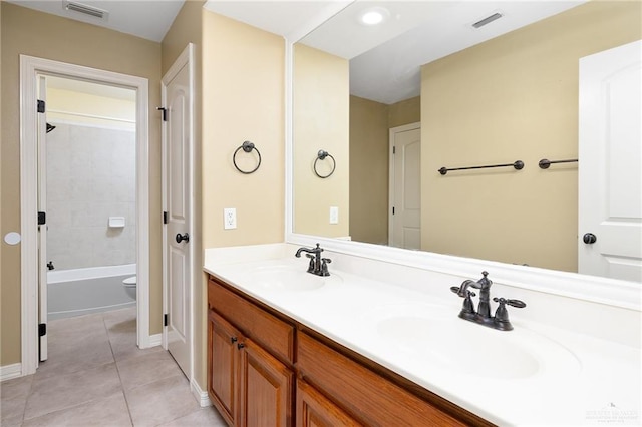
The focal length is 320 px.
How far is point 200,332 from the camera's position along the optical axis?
6.17 feet

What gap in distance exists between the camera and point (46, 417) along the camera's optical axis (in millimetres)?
1760

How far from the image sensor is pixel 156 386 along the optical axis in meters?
2.07

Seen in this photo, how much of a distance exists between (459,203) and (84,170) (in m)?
4.47

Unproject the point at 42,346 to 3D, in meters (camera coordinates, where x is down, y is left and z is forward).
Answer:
(0.96, 2.00, 2.32)

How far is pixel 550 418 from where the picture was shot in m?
0.52

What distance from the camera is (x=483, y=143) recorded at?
1159 mm

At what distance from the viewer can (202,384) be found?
1.87m

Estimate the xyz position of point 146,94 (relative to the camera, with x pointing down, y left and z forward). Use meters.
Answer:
(-0.94, 1.37, 2.55)

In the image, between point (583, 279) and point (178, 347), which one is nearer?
point (583, 279)

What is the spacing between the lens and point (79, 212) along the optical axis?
3986 millimetres

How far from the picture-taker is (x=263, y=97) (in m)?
2.00

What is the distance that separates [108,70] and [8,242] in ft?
4.50

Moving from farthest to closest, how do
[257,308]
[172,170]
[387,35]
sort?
[172,170] > [387,35] > [257,308]

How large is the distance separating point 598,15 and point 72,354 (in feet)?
11.5

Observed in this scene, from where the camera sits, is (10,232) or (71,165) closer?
(10,232)

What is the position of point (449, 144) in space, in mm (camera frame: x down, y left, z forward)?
(-271, -509, 1274)

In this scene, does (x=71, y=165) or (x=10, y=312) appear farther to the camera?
(x=71, y=165)

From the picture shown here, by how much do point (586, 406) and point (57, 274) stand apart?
4.80 m

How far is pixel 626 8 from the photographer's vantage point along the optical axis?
0.83 m

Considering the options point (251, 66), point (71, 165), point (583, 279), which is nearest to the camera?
point (583, 279)

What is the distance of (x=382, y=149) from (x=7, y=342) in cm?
269

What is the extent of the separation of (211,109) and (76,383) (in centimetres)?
195
